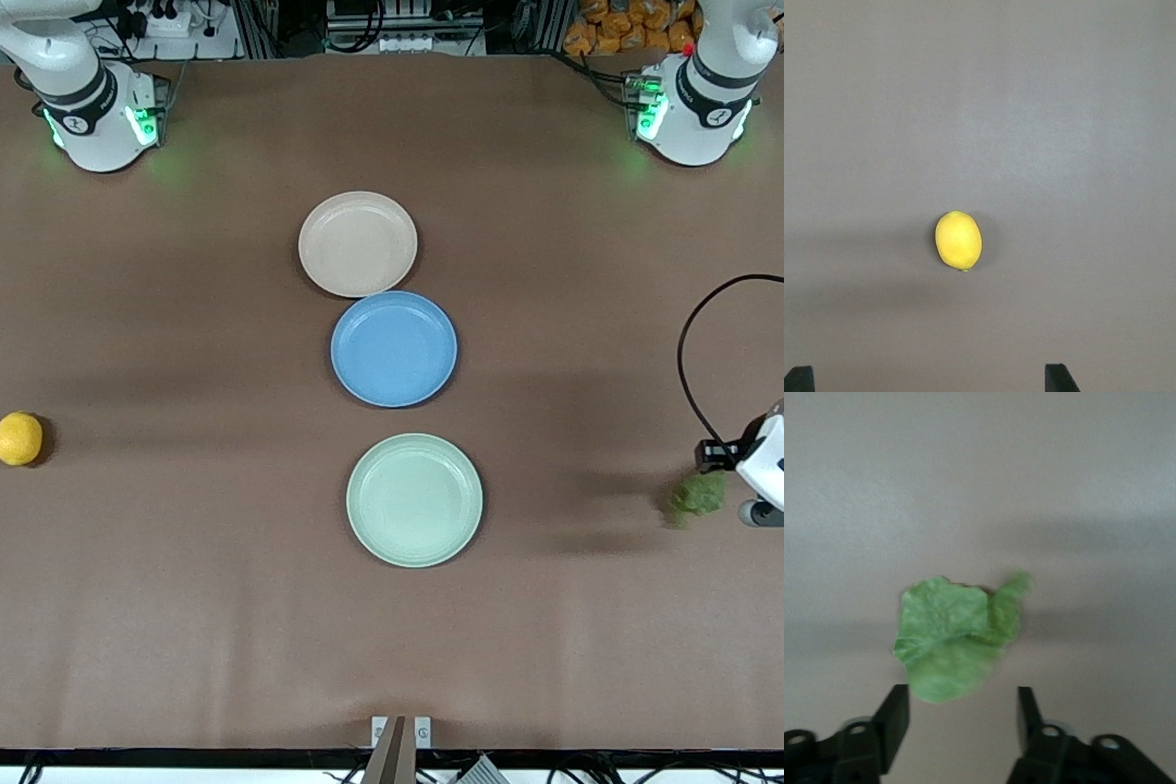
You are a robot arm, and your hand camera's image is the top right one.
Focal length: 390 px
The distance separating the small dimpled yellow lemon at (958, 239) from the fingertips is 39 cm.
